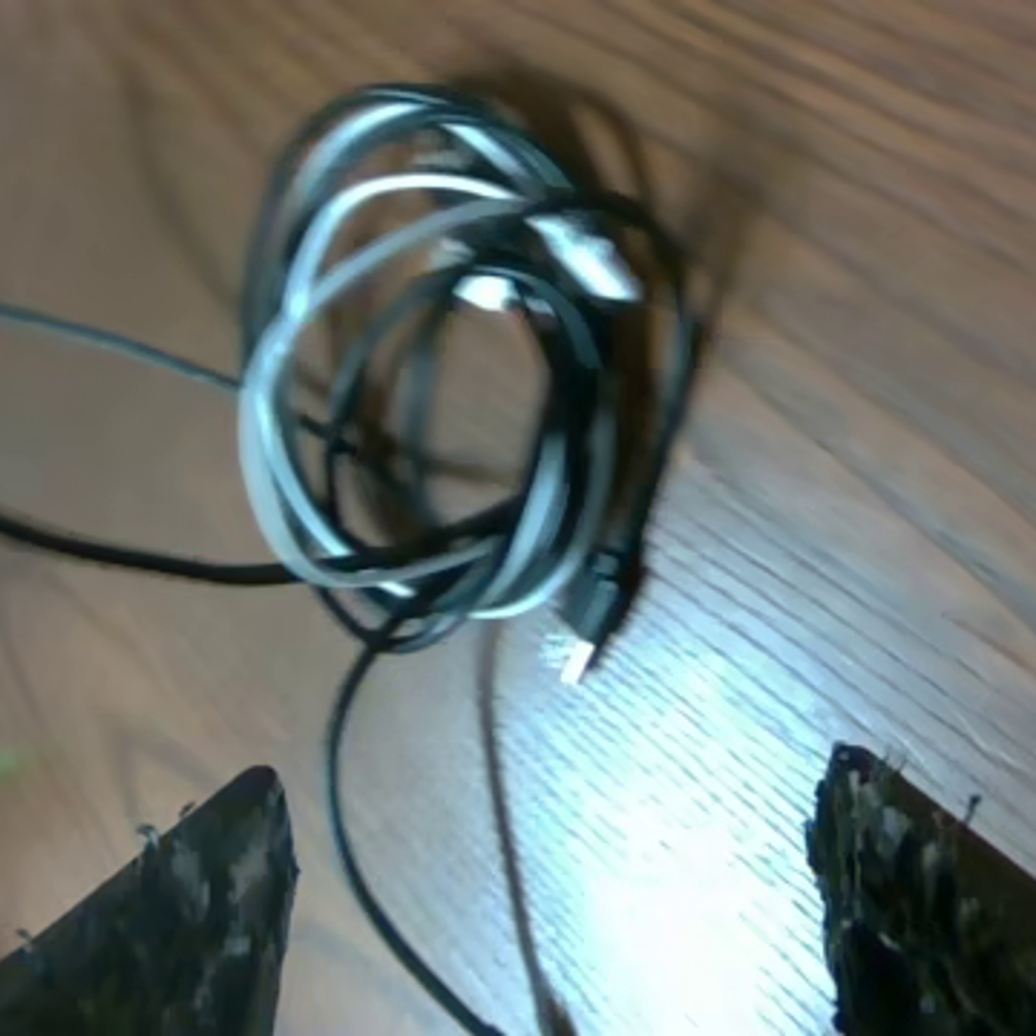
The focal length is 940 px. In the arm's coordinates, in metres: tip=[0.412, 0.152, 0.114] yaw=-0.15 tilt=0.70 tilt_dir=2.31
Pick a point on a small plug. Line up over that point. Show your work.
Small plug: at (600, 594)
Where the gripper would land: (851, 673)
Error right in the picture ≈ -0.058 m
Error up in the picture ≈ 0.014 m
Picture right, in the arm's axes = (cos(yaw), sin(yaw)) = (cos(-0.15), sin(-0.15)) = (0.989, -0.149)
Picture up, in the arm's axes = (-sin(yaw), cos(yaw)) = (0.149, 0.989)
Move = error right · picture right + error up · picture up = -0.058 · (0.989, -0.149) + 0.014 · (0.149, 0.989) = (-0.055, 0.022) m
New position = tip + move = (0.412, 0.152) + (-0.055, 0.022) = (0.357, 0.174) m
Length of the move = √((-0.055)² + 0.022²) = 0.059 m
Lined up already (within 0.02 m)? 0.059 ≥ 0.02, so no
